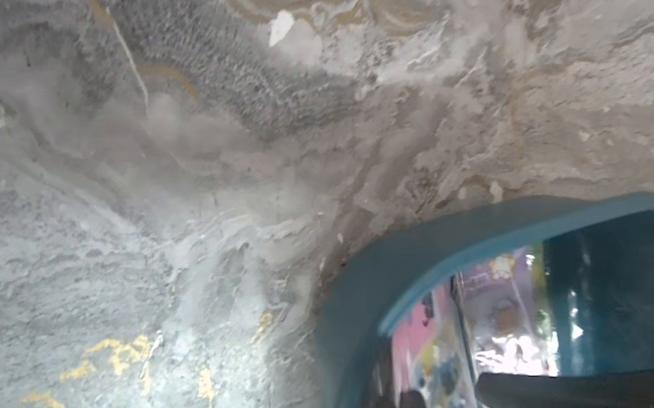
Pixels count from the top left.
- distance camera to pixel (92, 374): 17.2 cm.
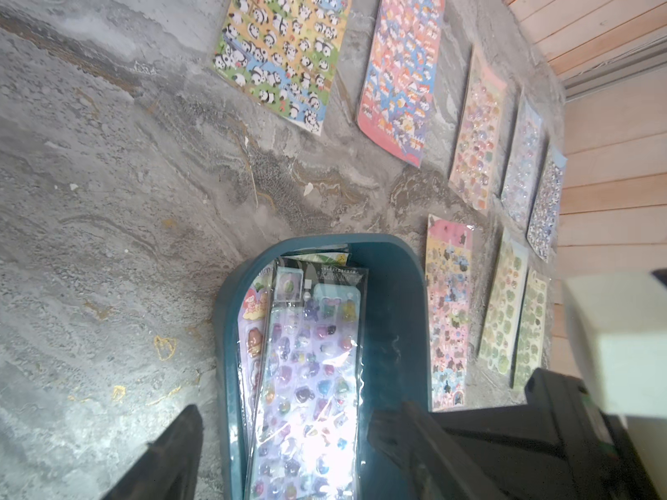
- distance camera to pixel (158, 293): 16.6 cm.
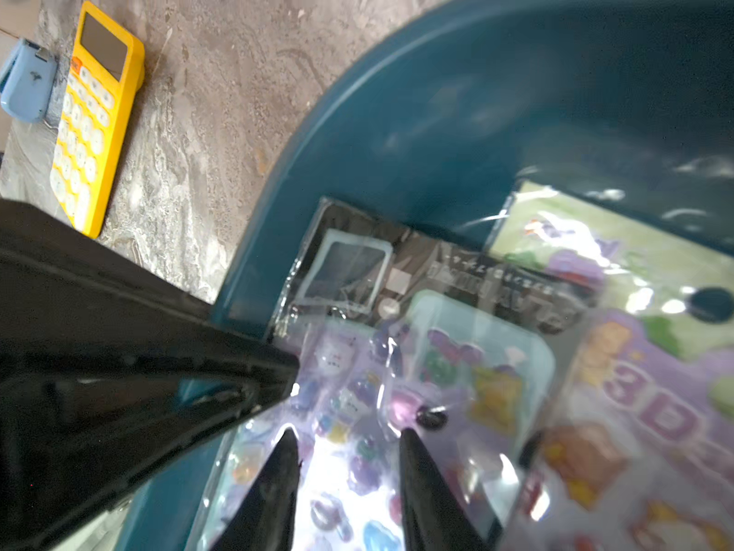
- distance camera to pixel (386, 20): 12.6 cm.
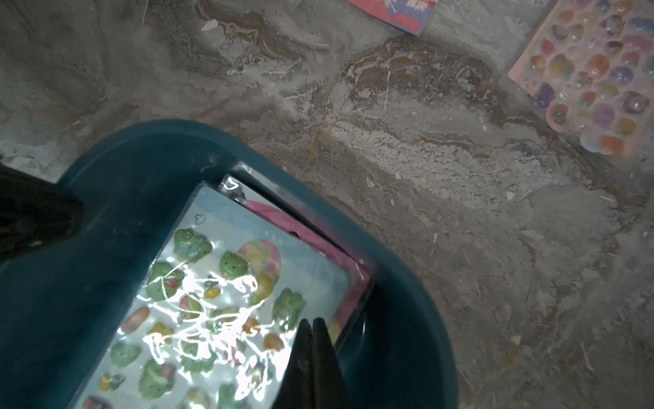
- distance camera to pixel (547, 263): 15.5 cm.
